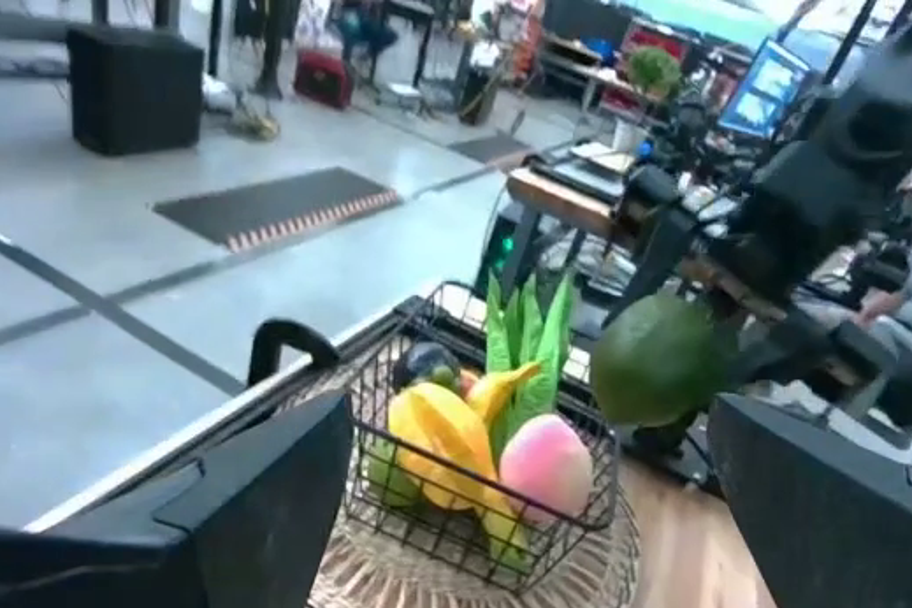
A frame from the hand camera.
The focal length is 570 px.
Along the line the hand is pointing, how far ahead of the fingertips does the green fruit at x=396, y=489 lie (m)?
Still 0.307 m.
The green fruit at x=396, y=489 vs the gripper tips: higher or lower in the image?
In the image, the green fruit at x=396, y=489 appears lower than the gripper tips.
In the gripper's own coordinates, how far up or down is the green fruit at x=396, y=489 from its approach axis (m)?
You'd move 0.243 m down.
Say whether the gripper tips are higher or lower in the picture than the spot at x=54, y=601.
The gripper tips are higher in the picture.
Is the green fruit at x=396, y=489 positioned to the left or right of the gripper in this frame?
Left!
